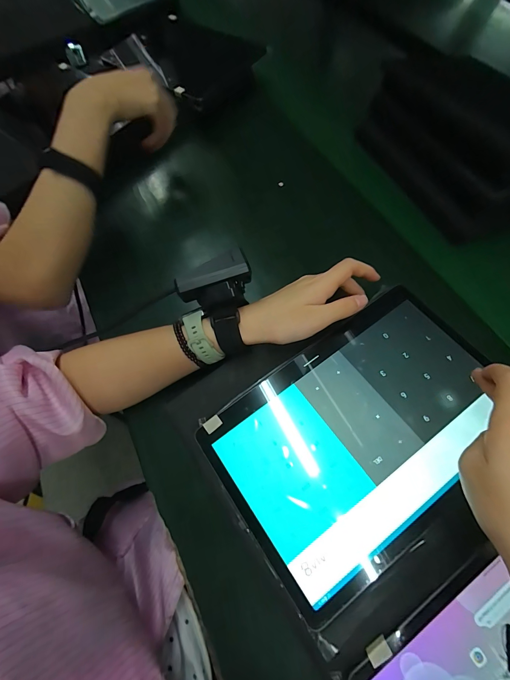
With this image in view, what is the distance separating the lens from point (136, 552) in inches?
14.39

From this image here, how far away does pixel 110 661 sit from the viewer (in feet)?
0.674

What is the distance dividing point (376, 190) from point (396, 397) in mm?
368

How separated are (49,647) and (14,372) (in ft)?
0.603

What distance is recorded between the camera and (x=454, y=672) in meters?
0.196

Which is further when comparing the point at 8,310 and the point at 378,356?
the point at 8,310

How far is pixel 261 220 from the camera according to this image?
498 millimetres

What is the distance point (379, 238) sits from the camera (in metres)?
0.508

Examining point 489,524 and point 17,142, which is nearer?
point 489,524

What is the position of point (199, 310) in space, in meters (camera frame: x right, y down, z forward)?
(-0.053, -0.028, 0.287)

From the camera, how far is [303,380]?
28.0 centimetres

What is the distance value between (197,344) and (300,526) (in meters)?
0.172

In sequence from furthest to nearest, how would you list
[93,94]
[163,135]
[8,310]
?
[8,310] → [163,135] → [93,94]

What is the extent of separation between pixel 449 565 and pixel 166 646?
12.33 inches

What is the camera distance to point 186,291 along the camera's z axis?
27.0cm

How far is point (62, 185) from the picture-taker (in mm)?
319

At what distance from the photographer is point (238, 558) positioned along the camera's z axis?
0.275 meters

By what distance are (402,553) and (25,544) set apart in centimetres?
27.5

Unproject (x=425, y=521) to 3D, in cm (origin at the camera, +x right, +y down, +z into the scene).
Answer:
(13.0, 13.8, 22.9)

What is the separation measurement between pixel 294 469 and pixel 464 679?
0.528ft

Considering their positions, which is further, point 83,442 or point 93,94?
point 93,94

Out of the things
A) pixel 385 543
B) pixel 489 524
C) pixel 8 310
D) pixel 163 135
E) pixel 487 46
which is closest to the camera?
pixel 489 524

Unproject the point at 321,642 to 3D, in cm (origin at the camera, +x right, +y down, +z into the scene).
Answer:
(4.6, 21.1, 21.0)
